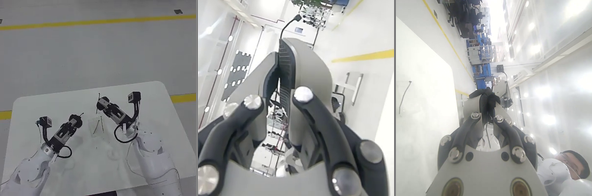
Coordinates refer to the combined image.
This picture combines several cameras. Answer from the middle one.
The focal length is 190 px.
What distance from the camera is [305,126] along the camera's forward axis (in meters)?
0.088

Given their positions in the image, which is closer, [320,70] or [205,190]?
[205,190]

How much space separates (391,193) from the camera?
1.698 ft

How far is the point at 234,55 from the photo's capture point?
728.6 cm

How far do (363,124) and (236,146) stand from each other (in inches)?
100.24

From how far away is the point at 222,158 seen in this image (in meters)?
0.069

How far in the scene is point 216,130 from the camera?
76 mm

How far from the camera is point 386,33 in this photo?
2.391m

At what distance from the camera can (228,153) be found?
0.073 m

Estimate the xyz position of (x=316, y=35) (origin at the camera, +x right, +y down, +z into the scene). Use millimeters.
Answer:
(742, -2319, 6556)

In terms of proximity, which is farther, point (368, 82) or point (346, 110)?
point (346, 110)

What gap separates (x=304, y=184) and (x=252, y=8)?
7.659 meters

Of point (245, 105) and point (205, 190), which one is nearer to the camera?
point (205, 190)

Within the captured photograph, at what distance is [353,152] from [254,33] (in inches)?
302.89

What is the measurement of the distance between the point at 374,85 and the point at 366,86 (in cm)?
26.1

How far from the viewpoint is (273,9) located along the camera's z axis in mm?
6521

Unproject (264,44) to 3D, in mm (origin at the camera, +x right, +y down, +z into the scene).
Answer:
(-1288, -2190, 7177)
